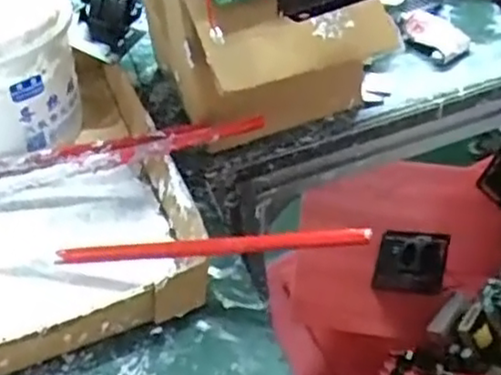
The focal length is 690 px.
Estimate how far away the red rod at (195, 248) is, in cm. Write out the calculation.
Edges: (57, 258), (372, 234)
Real size ≈ 19.2 cm
Size in the image = √((372 − 57)² + (258 − 234)²) = 316 px
Distance from the camera = focal length × real size / size in the image = 690 × 19.2 / 316 = 41.9 cm
